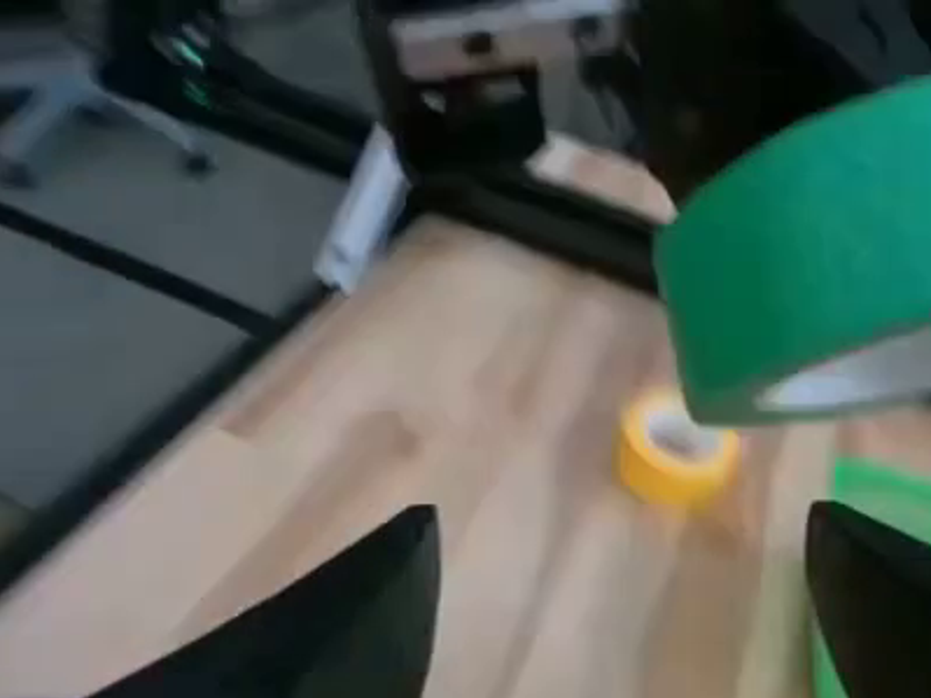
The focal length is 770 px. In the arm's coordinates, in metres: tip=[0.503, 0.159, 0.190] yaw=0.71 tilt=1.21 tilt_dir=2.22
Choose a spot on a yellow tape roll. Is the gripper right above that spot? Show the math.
Yellow tape roll: pixel (673, 449)
Where the gripper would land: below the image
Error right in the image ≈ 0.069 m
Error up in the image ≈ 0.206 m
Image right, in the arm's axes = (cos(yaw), sin(yaw)) = (cos(0.71), sin(0.71)) = (0.758, 0.652)
Image up, in the arm's axes = (-sin(yaw), cos(yaw)) = (-0.652, 0.758)
Move = error right · image right + error up · image up = 0.069 · (0.758, 0.652) + 0.206 · (-0.652, 0.758) = (-0.082, 0.201) m
Goal = tip + move = (0.503, 0.159) + (-0.082, 0.201) = (0.421, 0.360) m
Length of the move = √((-0.082)² + 0.201²) = 0.217 m
Lined up (within 0.02 m)? 0.217 ≥ 0.02, so no
